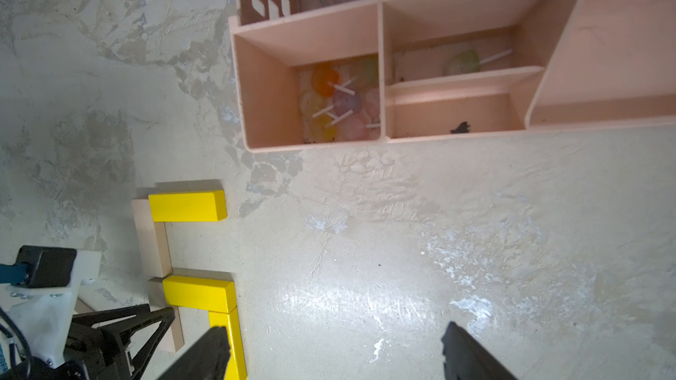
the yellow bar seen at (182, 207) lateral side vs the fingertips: Left.
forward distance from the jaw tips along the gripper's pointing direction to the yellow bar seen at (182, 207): 7.3 inches.
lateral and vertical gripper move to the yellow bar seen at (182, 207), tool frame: 6.7 inches to the left, 1.7 inches down.
